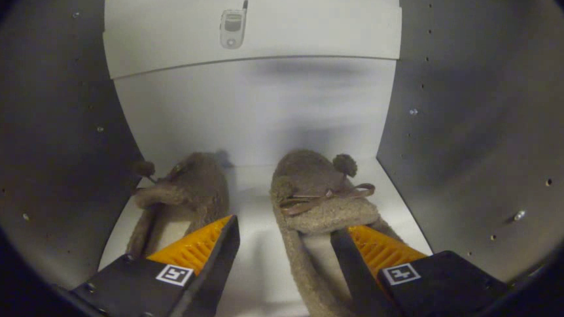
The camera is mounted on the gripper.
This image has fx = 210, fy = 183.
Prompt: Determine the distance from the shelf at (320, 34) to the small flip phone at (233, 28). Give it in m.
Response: 0.092m.

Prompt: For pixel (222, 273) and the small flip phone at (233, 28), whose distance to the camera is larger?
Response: The small flip phone at (233, 28).

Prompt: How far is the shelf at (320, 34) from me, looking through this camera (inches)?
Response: 7.3in.

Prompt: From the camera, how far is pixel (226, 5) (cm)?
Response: 15.8cm.

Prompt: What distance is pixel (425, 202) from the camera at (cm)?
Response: 18.7cm.

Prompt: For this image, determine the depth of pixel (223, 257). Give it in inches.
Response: 4.3in.

